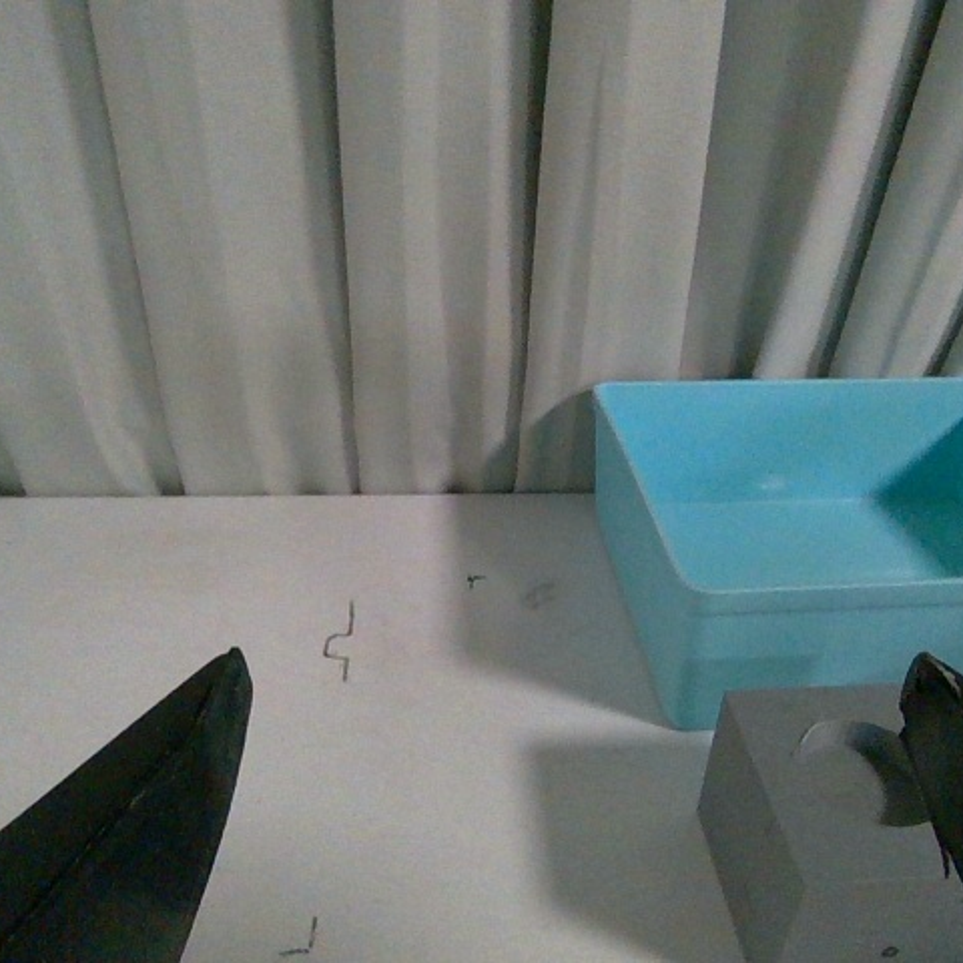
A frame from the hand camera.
- Estimate how far the round-recess cube at pixel (x=829, y=835) sits to the left or right of the gripper tips. [cm]
- Roughly 11.2 centimeters right for the round-recess cube at pixel (x=829, y=835).
- What is the vertical displacement of the round-recess cube at pixel (x=829, y=835) from the gripper axis in the gripper frame, in cm?
- Just 17.5 centimeters down.
- how far ahead along the gripper direction is the round-recess cube at pixel (x=829, y=835)
[cm]
- Approx. 10.5 centimeters.
